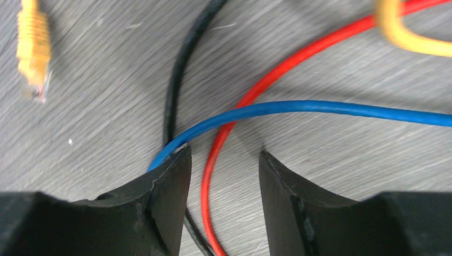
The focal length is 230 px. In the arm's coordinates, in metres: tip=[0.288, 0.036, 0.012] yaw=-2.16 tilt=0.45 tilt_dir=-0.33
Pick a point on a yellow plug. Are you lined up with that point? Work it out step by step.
Yellow plug: at (33, 40)
Where the gripper would land: (223, 152)
Offset right in the image ~ -0.092 m
Offset up in the image ~ 0.070 m
Image right, in the arm's axes = (cos(yaw), sin(yaw)) = (cos(-2.16), sin(-2.16)) = (-0.556, -0.831)
Image up, in the arm's axes = (-sin(yaw), cos(yaw)) = (0.831, -0.556)
Move = offset right * image right + offset up * image up = -0.092 * (-0.556, -0.831) + 0.070 * (0.831, -0.556) = (0.109, 0.038) m
Target = tip + move = (0.288, 0.036) + (0.109, 0.038) = (0.397, 0.074) m
Length of the move = sqrt(0.109**2 + 0.038**2) = 0.115 m
Lined up (within 0.02 m)? 0.115 >= 0.02, so no
